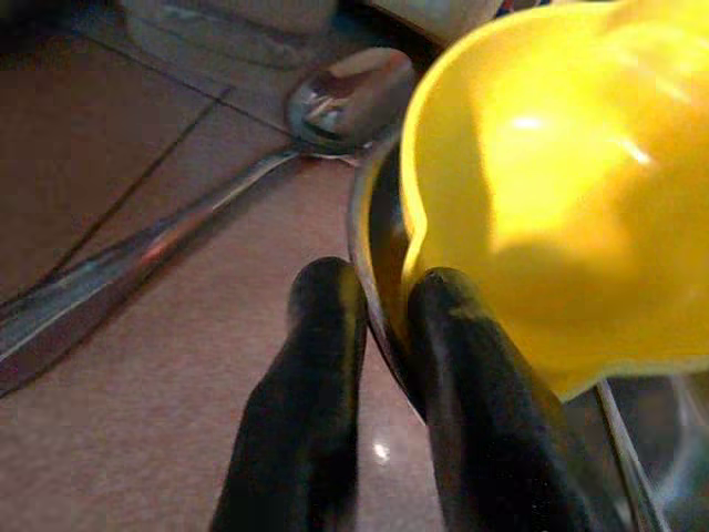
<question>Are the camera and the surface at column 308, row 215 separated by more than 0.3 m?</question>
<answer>no</answer>
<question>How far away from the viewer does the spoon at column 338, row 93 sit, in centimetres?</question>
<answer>18.3</answer>
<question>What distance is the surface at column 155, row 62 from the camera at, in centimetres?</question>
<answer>17.9</answer>
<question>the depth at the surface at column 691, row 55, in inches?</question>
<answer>5.3</answer>
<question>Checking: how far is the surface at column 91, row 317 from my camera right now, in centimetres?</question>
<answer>11.8</answer>
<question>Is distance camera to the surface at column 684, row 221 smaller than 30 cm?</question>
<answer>yes</answer>
